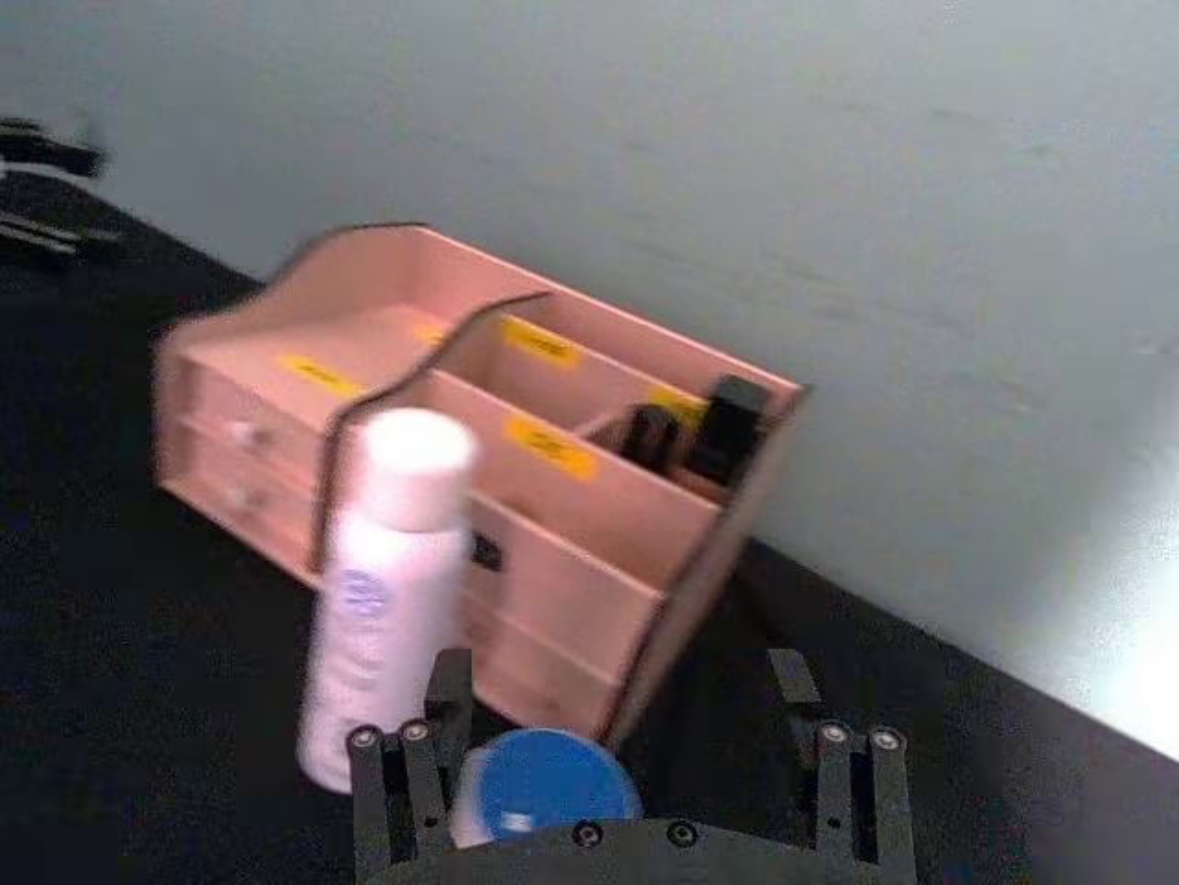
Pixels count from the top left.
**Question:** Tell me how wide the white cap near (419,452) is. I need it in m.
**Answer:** 0.032 m or so.

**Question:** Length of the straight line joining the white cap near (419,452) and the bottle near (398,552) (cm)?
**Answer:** Just about 3.2 cm.

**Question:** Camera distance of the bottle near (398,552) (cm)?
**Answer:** Estimated at 22.0 cm.

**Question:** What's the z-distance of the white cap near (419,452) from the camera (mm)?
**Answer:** The camera is 215 mm from the white cap near (419,452).

